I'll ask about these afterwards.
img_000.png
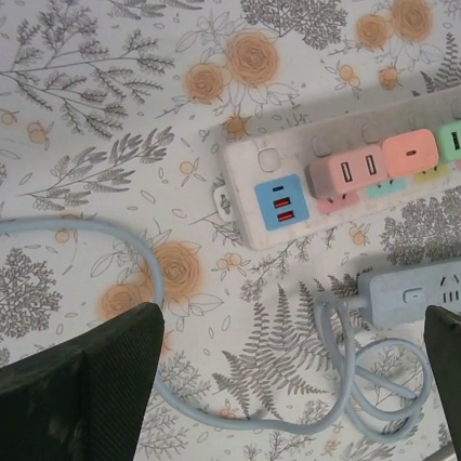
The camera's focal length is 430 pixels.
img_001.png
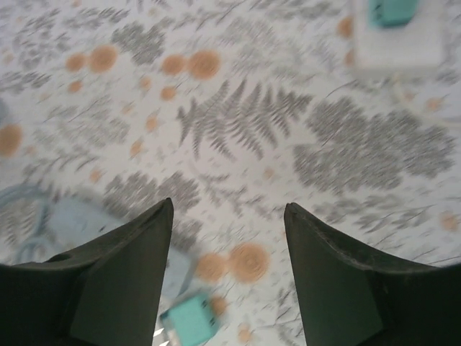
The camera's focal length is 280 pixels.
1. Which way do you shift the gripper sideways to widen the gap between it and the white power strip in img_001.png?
left
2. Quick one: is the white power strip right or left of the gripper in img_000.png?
right
